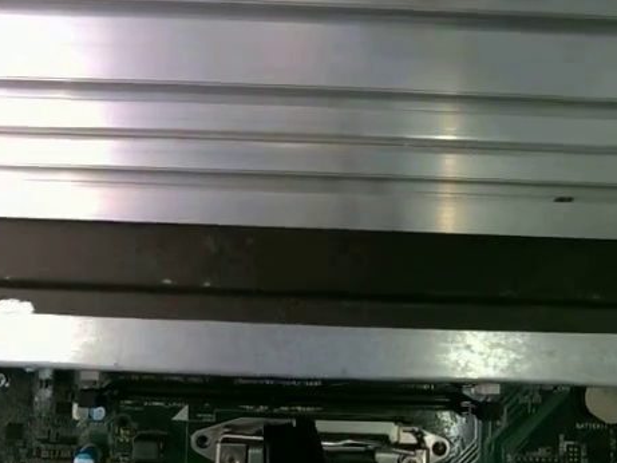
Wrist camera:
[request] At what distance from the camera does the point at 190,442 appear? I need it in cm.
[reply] About 20.5 centimetres.
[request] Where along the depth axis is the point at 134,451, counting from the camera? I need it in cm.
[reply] Estimated at 19.9 centimetres.
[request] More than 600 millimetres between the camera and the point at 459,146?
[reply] No
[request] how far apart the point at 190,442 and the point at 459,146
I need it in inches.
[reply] The distance is about 7.1 inches.
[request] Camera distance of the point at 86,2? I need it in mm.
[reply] Its depth is about 237 millimetres.
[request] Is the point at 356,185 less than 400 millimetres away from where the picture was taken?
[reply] Yes
